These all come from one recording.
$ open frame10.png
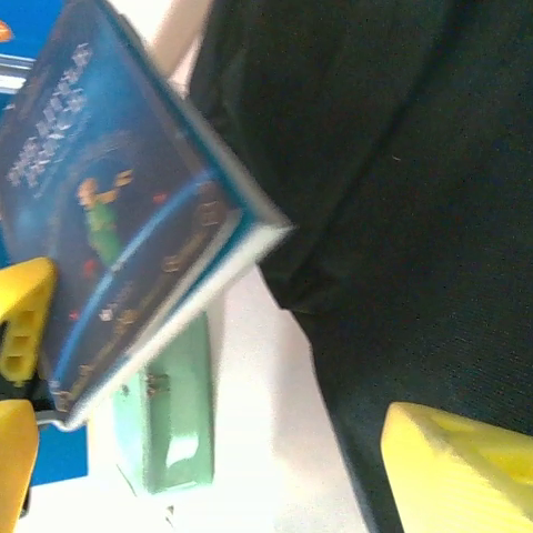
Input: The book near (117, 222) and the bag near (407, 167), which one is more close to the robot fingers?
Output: the book
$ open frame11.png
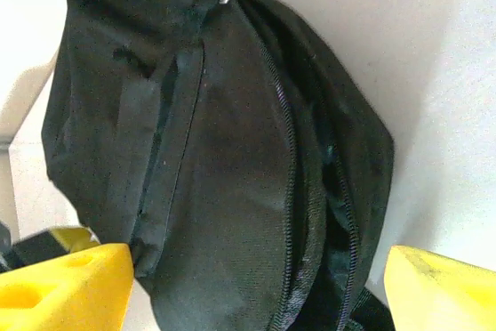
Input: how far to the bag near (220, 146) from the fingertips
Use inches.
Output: approximately 5.1 inches
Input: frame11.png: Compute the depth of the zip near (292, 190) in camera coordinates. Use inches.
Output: approximately 6.0 inches
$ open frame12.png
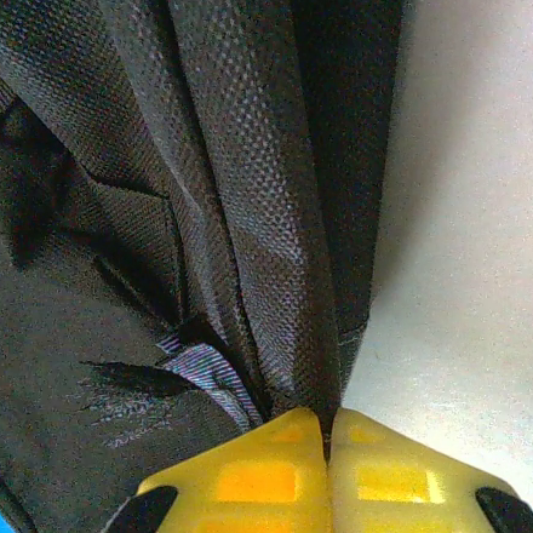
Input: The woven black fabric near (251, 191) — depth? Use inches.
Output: approximately 3.2 inches
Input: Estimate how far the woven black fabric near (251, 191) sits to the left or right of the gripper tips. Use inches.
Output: left by 0.5 inches
